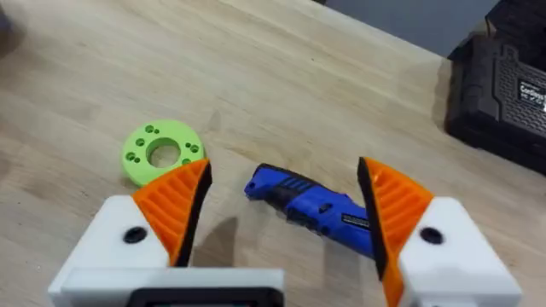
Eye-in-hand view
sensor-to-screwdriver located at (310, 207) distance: 34.1 centimeters.
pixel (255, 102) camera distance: 42.9 centimeters.
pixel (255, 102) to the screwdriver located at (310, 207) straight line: 16.9 centimeters.
